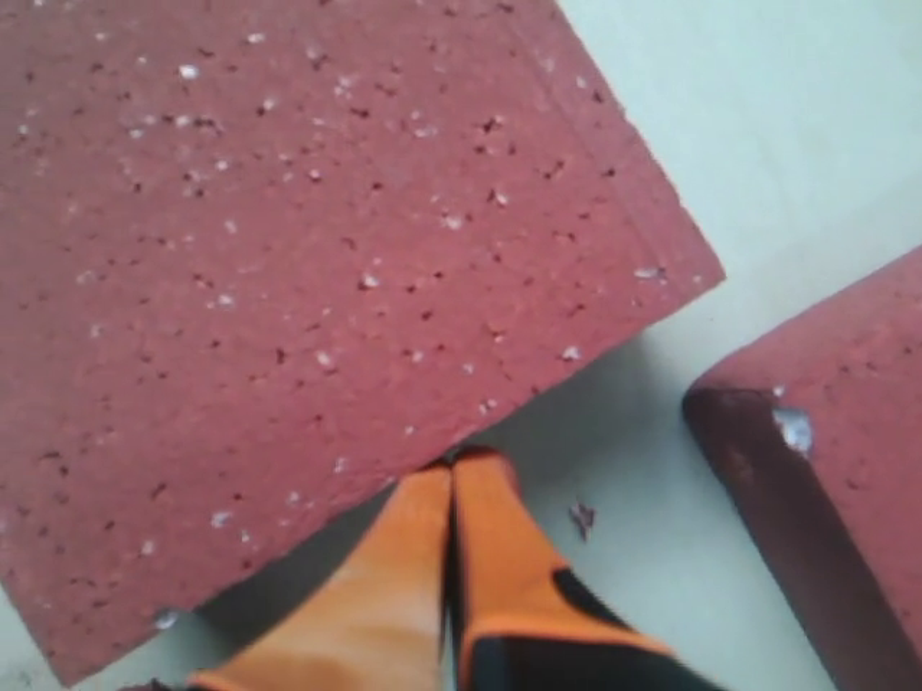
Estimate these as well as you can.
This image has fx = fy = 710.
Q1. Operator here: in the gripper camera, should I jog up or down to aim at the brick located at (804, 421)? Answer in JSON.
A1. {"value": "up"}

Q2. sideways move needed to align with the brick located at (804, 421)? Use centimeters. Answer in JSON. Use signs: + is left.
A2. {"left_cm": -5.6}

